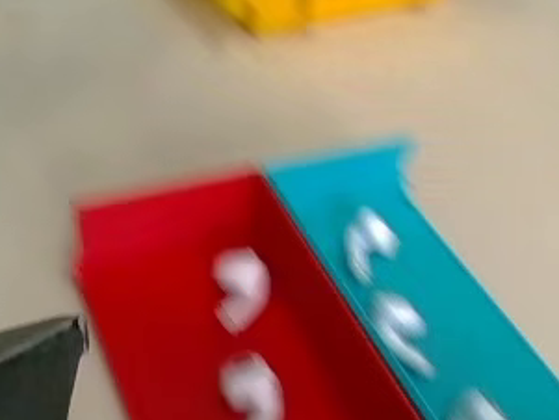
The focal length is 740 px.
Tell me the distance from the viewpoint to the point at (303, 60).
408mm.
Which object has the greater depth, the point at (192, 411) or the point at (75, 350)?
The point at (192, 411).
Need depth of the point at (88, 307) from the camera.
266mm.
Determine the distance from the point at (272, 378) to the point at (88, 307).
73mm.
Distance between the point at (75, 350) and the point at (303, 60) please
328mm.
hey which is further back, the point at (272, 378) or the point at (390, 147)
The point at (390, 147).
